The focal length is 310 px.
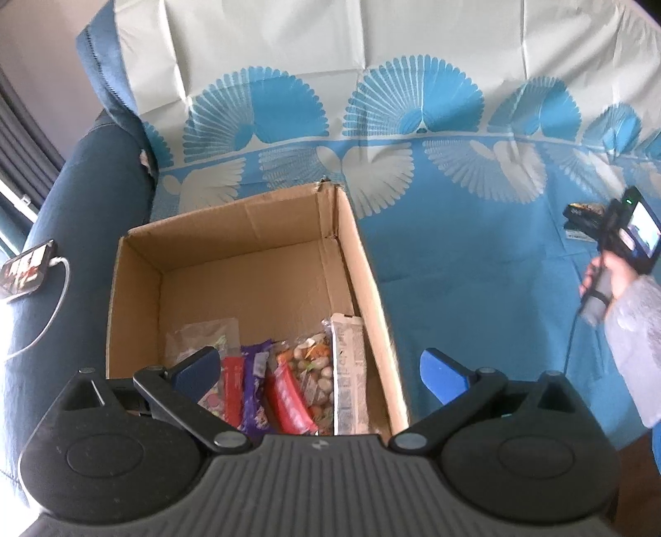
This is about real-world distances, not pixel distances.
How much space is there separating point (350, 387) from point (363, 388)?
0.046 feet

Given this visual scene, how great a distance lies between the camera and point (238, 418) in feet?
1.003

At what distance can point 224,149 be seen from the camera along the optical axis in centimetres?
52.4

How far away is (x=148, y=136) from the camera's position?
1.553 feet

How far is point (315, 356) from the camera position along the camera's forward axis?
0.329 meters

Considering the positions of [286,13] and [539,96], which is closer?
[286,13]

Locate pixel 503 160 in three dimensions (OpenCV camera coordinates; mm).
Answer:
(350, -224, 494)

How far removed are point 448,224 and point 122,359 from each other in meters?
0.485

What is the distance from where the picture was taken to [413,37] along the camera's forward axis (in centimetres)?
38.6

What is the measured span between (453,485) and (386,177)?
50.6 cm

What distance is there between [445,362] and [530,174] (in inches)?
22.00

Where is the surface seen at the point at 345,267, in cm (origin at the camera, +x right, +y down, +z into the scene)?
(3.0, -1.0, 40.4)

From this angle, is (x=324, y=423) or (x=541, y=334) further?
(x=541, y=334)

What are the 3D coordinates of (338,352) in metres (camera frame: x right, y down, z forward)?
(0.016, 0.082, 0.320)

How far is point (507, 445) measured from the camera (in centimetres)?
5.1

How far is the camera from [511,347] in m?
0.356

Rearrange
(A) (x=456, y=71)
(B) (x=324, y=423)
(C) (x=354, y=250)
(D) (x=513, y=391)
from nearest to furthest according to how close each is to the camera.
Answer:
(D) (x=513, y=391) → (B) (x=324, y=423) → (C) (x=354, y=250) → (A) (x=456, y=71)

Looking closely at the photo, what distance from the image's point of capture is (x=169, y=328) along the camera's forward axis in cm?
37.7

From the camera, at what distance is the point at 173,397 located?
0.076 meters

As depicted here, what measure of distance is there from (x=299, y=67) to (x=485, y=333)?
1.643 feet

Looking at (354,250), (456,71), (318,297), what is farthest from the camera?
(456,71)

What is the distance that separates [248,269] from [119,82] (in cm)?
43.1

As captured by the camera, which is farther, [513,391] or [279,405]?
[279,405]
